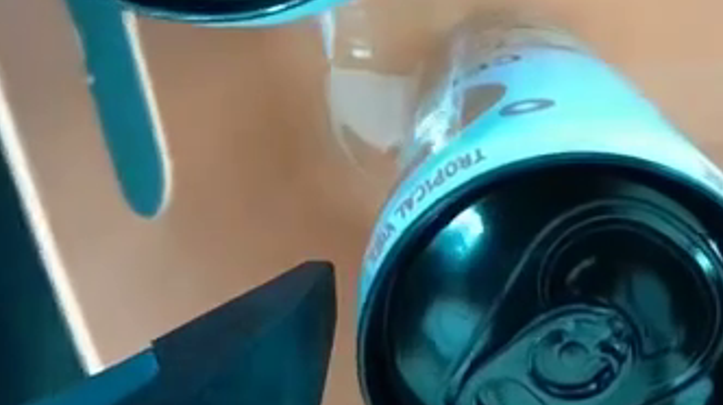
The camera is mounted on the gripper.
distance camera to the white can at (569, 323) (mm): 81
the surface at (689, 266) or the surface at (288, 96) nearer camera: surface at (689, 266)
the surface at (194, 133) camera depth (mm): 172
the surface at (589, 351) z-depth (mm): 82
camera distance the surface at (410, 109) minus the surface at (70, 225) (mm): 94
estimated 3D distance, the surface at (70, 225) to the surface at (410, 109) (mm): 119
